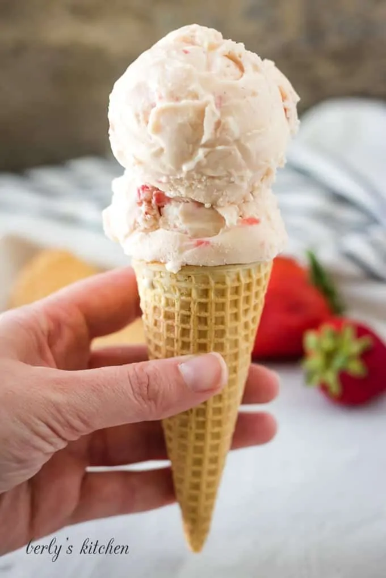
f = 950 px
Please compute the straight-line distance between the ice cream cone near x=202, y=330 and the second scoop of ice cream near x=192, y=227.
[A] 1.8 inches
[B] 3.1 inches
A
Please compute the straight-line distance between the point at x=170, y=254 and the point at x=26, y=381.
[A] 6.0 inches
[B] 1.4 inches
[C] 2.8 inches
C
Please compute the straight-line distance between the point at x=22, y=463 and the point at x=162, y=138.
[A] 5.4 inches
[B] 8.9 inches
A
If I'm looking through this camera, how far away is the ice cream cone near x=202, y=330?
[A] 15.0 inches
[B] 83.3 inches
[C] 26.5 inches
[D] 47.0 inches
A
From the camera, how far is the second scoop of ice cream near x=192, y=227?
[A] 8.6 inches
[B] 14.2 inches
B
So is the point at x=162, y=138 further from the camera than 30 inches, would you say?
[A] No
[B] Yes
A
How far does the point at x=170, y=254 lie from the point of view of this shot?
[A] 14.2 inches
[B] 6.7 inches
A
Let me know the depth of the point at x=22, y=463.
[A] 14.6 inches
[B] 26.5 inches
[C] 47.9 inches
A
